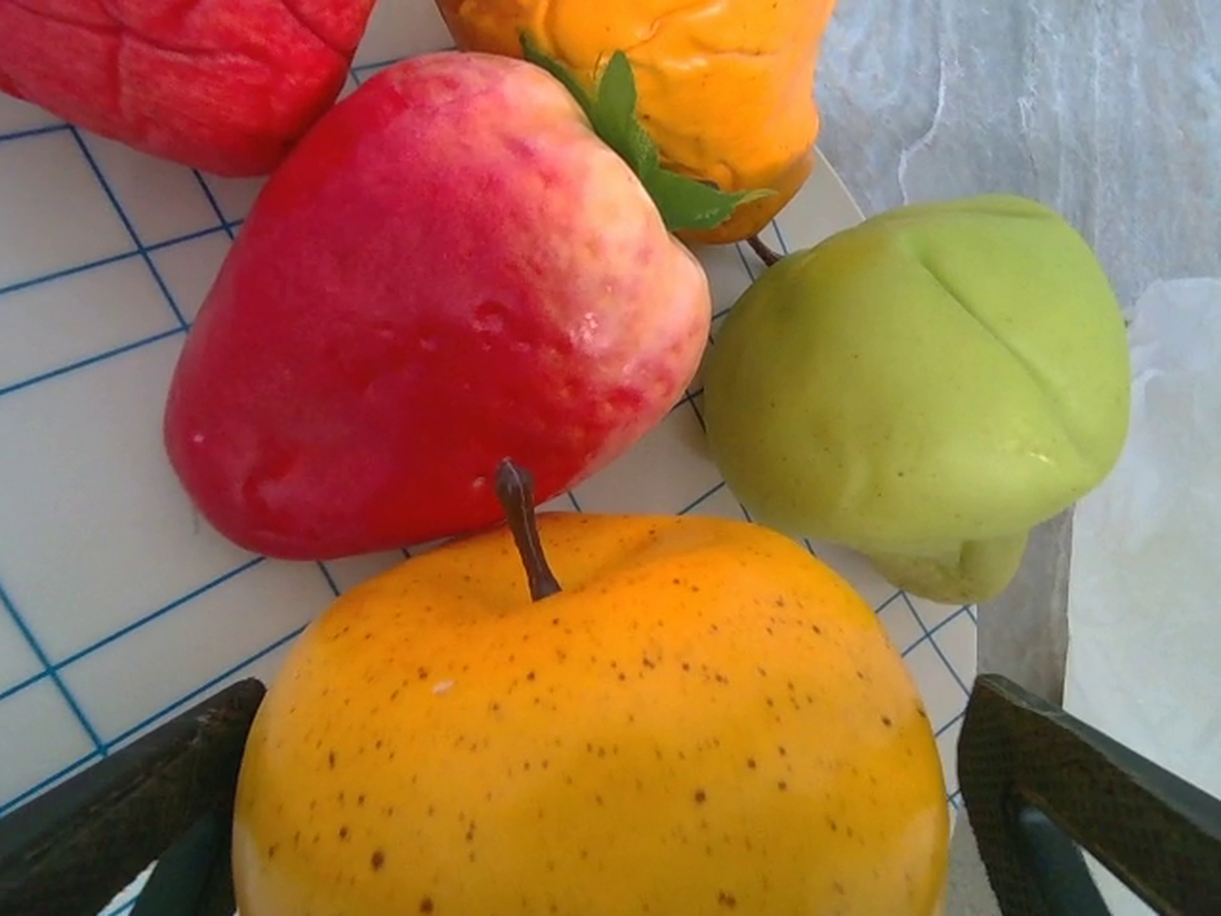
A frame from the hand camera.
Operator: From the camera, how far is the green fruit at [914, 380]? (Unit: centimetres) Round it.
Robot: 11 centimetres or so.
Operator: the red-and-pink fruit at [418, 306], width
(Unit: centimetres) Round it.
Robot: Approximately 7 centimetres.
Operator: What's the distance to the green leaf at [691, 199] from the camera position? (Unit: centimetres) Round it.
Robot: Approximately 11 centimetres.
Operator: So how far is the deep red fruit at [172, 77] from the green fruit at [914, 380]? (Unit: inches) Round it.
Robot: Around 4 inches.
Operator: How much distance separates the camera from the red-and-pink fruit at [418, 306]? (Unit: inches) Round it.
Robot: Looks like 3 inches.
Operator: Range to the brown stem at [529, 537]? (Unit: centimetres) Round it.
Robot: Depth: 8 centimetres.
